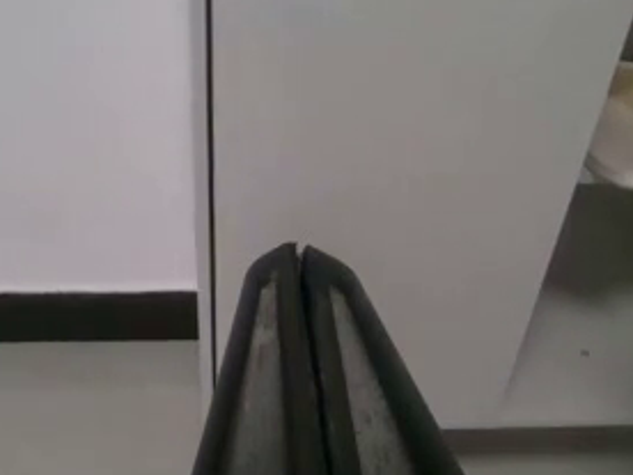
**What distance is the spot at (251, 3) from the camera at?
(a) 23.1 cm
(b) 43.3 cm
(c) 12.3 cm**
b

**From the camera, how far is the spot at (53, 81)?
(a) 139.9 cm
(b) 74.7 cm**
b

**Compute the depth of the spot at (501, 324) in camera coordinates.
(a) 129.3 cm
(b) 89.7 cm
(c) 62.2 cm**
c

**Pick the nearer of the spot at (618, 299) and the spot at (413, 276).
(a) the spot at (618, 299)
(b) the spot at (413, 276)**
b

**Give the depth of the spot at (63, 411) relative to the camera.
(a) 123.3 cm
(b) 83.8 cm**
b

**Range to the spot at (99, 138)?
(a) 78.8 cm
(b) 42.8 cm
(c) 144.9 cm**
a

